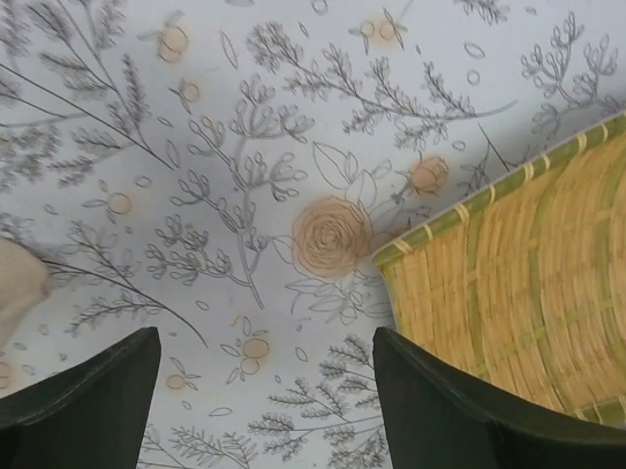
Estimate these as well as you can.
Question: Which lateral side of the yellow woven tray located at (513, 286), as seen in the photo, are the fingertips on?
Answer: left

Question: If the camera-carrying gripper advances 0.039 m, do the fingertips stop short of the point even with the yellow woven tray located at (513, 286)? (Y/N)
Answer: Y

